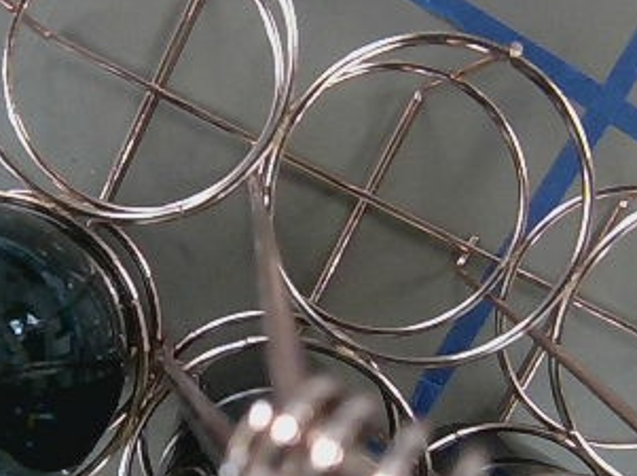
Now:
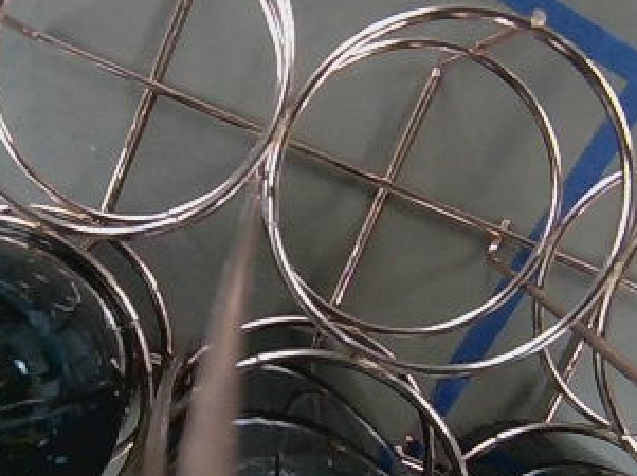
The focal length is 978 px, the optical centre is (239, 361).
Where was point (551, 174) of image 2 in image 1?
[518, 192]
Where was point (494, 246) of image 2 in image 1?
[462, 260]
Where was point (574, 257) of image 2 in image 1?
[533, 274]
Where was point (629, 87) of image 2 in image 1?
[589, 114]
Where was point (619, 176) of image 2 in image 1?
[578, 200]
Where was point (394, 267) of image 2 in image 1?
[374, 281]
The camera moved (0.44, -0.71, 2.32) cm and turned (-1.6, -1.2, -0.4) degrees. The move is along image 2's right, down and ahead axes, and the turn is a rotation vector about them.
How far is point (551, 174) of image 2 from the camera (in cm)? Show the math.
Same point in image 1: (518, 192)
Lens distortion: small
Without the rotation = (518, 192) rotated by (1.6, 1.2, 0.4) degrees = (543, 165)
Disparity in y = 165 - 174 = -9 px, too small to triangulate
Depth by eye: about 33.2 cm
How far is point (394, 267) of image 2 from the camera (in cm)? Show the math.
Same point in image 1: (374, 281)
Lens distortion: small
Without the rotation = (374, 281) rotated by (1.6, 1.2, 0.4) degrees = (396, 254)
Disparity in y = 254 - 267 = -13 px
Pixels from centre = 254 - 361 = -107 px
Depth = (focal length * move down - pixels from centre * move ahead) / disparity = (978 * (-0.71) - (-107) * 2.32) / (-13) = (-694.38 - (-248.24)) / (-13) = -446.14 / (-13) = 34.3 cm
